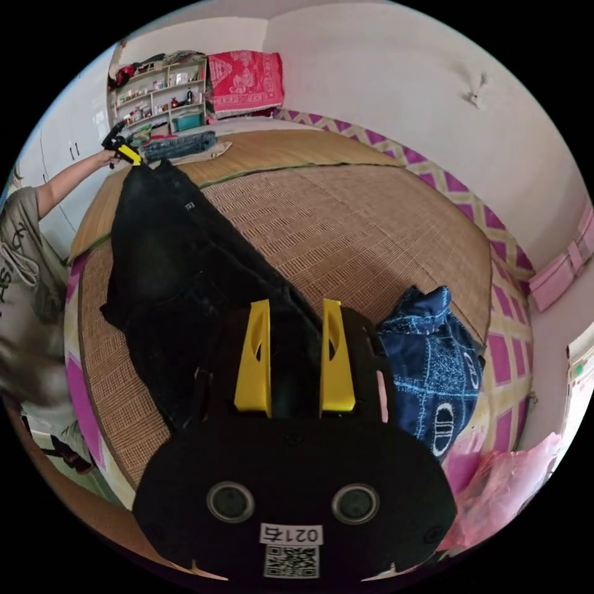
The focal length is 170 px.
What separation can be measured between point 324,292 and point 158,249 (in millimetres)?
414

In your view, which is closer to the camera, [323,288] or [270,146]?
[323,288]

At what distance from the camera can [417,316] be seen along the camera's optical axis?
28.3 centimetres

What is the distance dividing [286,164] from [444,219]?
36.00 inches

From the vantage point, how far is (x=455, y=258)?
55.2 centimetres

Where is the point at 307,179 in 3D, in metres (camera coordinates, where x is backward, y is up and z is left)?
(-0.631, 0.509, -0.033)

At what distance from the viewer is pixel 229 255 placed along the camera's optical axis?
13.53 inches

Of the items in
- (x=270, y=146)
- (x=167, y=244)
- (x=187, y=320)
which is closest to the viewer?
(x=187, y=320)

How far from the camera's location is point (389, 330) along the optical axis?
0.267 metres

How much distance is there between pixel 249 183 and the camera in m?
0.554

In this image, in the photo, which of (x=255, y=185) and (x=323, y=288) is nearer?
(x=323, y=288)

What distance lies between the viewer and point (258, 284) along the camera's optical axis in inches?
12.20

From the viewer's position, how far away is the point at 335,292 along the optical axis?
36.7 cm

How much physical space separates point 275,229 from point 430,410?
0.521 metres

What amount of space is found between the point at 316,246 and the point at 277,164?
22.31 inches

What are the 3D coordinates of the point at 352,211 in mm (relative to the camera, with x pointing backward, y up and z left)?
(-553, 314, -186)

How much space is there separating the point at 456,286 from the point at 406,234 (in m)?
0.259

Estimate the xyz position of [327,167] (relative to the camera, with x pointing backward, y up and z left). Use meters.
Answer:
(-0.742, 0.684, -0.139)

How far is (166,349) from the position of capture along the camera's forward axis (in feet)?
0.747

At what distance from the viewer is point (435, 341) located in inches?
10.61

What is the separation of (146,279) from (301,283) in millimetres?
333

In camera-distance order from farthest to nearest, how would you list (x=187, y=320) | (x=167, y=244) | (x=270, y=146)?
(x=270, y=146)
(x=167, y=244)
(x=187, y=320)

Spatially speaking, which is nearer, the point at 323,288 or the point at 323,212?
the point at 323,288
